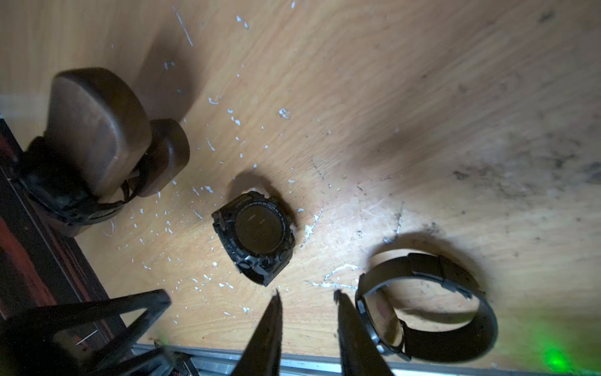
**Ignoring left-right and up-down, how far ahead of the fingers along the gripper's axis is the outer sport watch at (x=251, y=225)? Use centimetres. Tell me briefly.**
Roughly 6.2 cm ahead of the tips.

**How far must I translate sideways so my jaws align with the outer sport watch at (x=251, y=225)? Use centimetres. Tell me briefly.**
Just about 3.9 cm to the left.

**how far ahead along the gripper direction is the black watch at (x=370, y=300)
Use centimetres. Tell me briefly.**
2.8 cm along the approach axis.

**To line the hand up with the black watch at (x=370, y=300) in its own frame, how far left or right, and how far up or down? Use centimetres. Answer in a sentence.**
In the gripper frame, pointing the fingers straight at the black watch at (x=370, y=300) calls for a shift of 4.2 cm to the right and 3.3 cm down.

